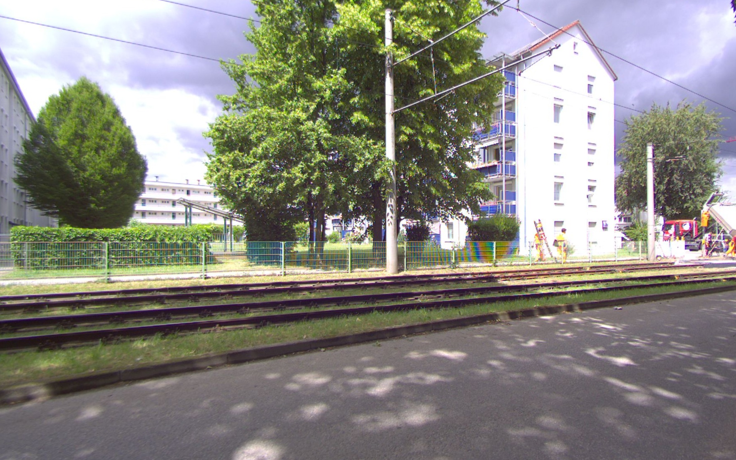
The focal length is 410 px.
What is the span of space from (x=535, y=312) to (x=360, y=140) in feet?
33.3

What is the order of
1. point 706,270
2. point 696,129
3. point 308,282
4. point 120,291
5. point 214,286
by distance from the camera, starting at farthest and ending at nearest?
point 696,129
point 706,270
point 308,282
point 214,286
point 120,291

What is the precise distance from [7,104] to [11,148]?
12.3 feet

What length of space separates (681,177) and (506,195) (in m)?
42.2

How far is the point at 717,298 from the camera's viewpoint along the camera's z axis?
9234mm

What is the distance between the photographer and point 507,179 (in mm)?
30574

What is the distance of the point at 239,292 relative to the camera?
10275 mm

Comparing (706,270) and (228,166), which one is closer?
(228,166)

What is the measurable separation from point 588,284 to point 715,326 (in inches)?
202

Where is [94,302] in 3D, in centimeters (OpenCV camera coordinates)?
(-568, 145, 849)

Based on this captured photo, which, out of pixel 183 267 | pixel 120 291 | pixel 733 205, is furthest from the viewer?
pixel 733 205

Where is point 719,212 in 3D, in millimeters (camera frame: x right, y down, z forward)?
(30997, -1456, 36207)

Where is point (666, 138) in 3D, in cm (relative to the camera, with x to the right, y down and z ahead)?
(3875, -1143, 5320)

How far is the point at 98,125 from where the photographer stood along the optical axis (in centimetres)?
3193

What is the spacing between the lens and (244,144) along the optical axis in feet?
59.7

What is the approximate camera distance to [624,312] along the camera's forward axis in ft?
24.4

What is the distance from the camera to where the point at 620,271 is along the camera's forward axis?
16780mm

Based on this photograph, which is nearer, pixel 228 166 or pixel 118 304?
pixel 118 304

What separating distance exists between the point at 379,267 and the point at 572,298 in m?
8.26

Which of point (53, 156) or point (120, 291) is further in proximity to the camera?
point (53, 156)

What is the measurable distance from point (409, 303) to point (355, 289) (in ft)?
8.09

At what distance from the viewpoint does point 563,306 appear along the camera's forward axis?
785cm

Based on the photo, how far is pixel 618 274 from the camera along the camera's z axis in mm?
14951
